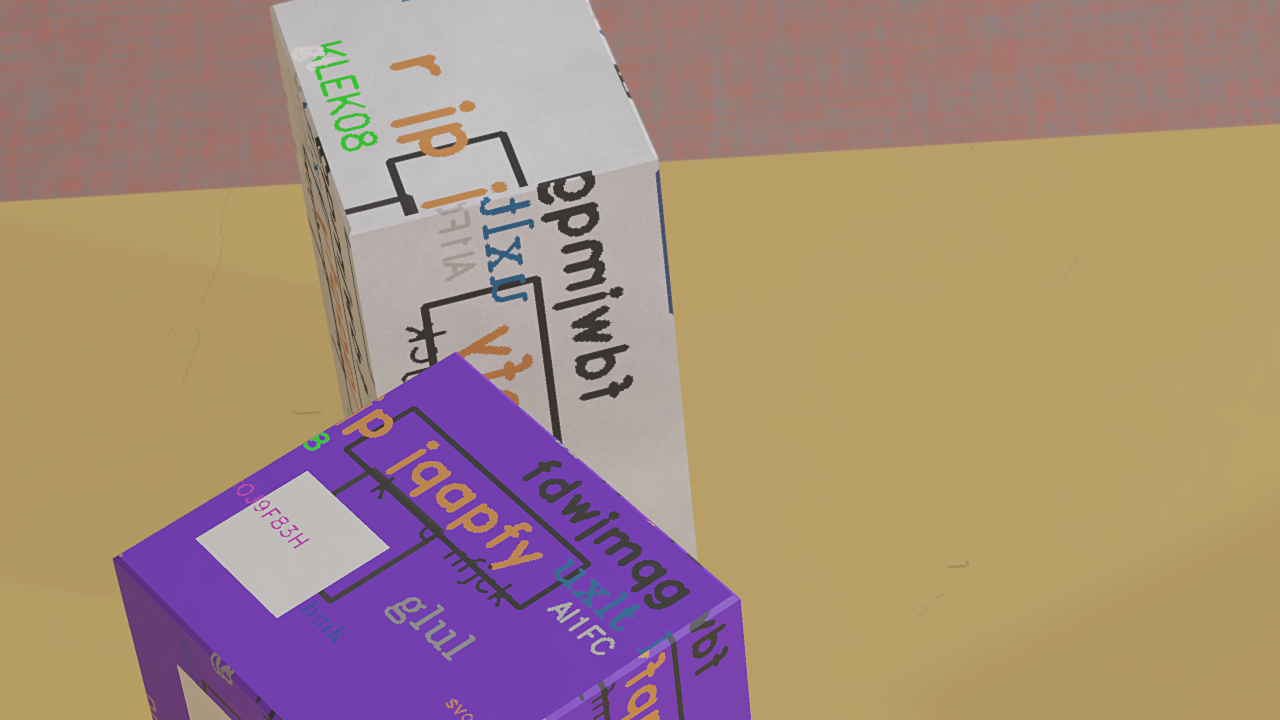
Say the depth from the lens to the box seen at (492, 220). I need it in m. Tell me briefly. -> Depth: 0.789 m.
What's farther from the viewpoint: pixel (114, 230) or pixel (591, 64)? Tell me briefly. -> Pixel (114, 230) is the farther one.
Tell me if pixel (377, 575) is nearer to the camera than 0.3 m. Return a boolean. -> false
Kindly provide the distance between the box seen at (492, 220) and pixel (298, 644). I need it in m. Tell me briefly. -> Approximately 0.213 m.
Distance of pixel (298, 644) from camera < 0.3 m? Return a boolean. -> false
